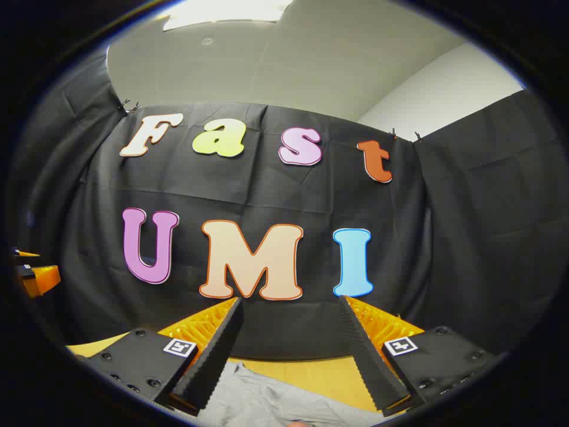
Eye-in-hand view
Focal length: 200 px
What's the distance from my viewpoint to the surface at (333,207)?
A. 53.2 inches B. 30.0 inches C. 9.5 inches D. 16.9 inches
B.
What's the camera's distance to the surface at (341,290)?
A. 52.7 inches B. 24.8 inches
B.
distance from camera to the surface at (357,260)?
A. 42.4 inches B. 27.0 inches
B.
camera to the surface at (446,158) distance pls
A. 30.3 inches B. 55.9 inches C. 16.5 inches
A.
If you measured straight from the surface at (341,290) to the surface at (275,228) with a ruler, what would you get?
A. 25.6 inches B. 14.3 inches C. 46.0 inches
B.
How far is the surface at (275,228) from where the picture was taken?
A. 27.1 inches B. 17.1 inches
A.
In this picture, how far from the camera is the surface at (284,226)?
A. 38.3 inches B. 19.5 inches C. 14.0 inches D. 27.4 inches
D.
